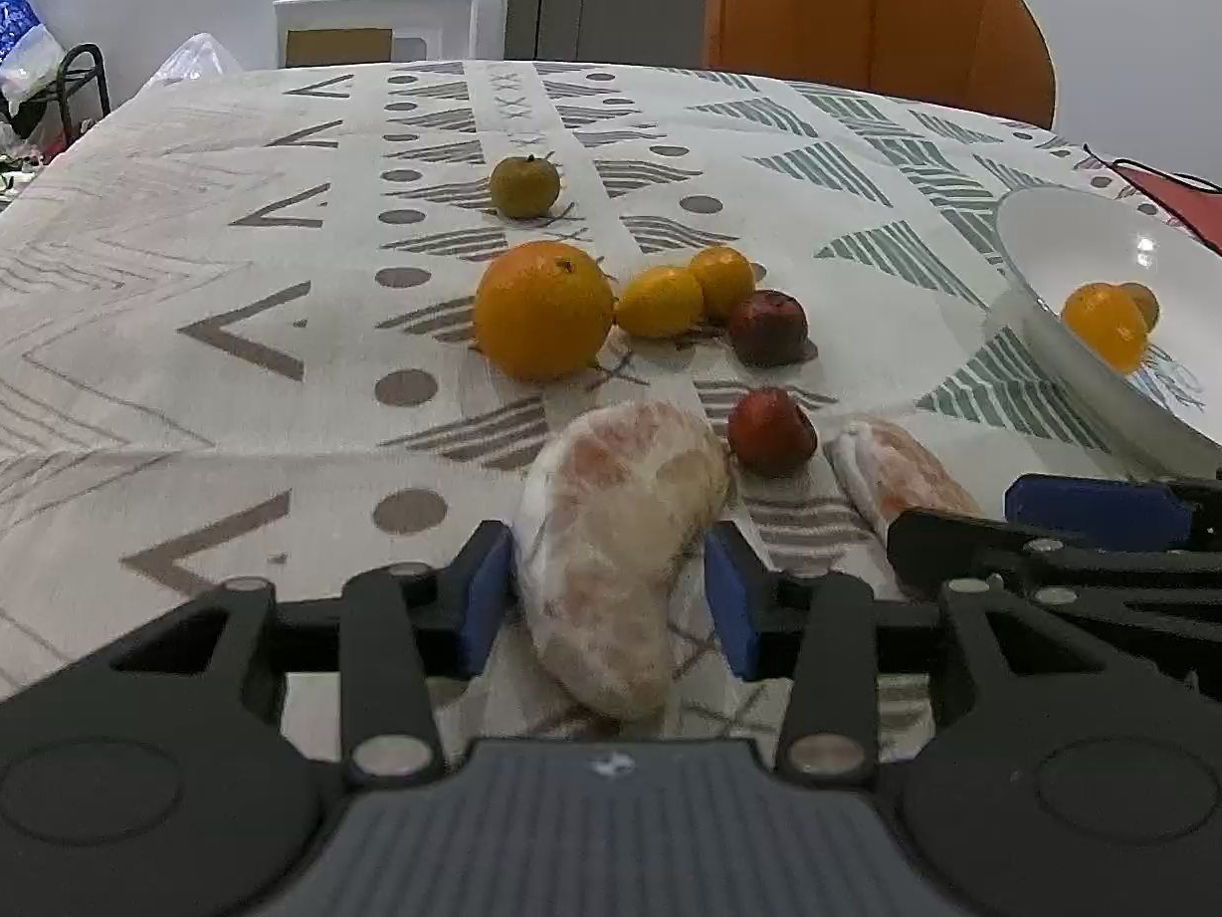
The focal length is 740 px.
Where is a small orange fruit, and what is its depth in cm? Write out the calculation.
Pixel: (544, 303)
Edge pixels: (474, 311), (613, 311)
Apparent size = 613 - 474 = 139 px
Physical size: about 3.9 cm
Depth = focal length * physical size / apparent size = 740 * 3.9 / 139 = 20.8 cm
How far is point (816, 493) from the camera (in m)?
0.192
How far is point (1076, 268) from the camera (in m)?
0.294
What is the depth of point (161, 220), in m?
0.266
